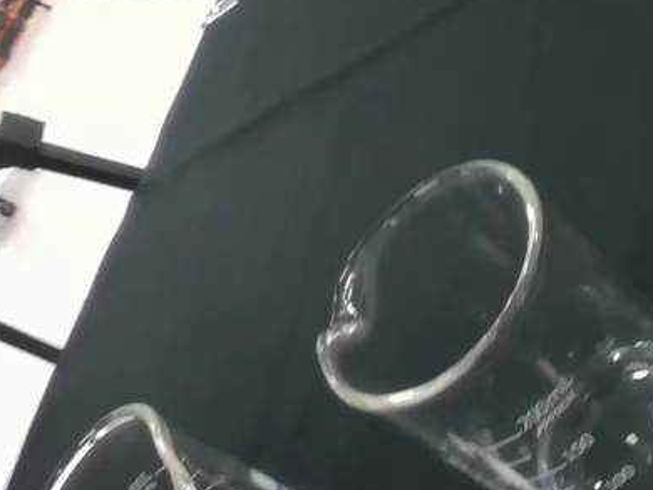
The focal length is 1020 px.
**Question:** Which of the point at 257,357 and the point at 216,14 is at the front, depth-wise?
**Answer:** The point at 257,357

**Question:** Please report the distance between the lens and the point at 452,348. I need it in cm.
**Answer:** 27.5 centimeters

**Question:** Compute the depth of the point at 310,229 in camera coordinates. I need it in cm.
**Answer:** 51.0 centimeters

